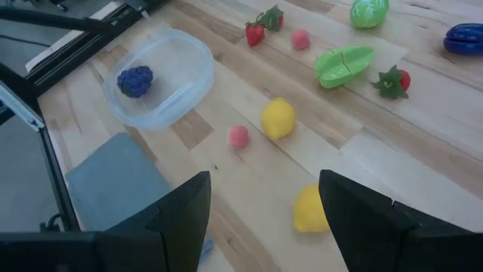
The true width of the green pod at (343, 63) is 4 cm.
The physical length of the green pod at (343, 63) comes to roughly 7 cm.
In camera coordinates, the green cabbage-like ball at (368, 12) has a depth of 34 cm.
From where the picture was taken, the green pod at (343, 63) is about 31 cm away.
